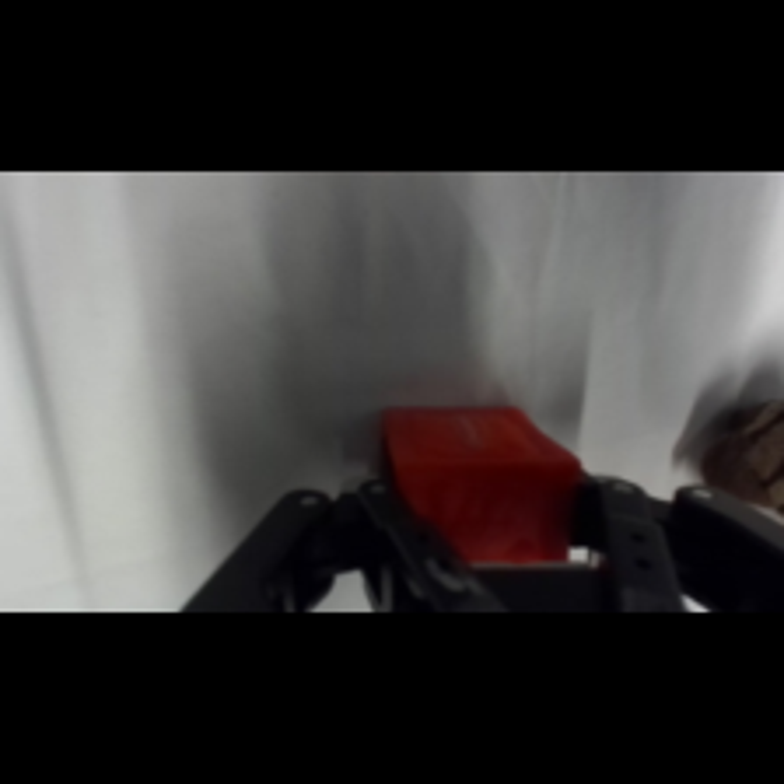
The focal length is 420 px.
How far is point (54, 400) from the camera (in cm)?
15.0
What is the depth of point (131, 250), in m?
0.140
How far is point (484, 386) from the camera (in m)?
0.165
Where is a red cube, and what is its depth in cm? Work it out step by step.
Pixel: (477, 481)
Edge pixels: (397, 484), (575, 484)
Size in the image = 575 − 397 = 178 px
True size ≈ 5.1 cm
Depth = focal length × true size / size in the image = 420 × 5.1 / 178 = 12.0 cm
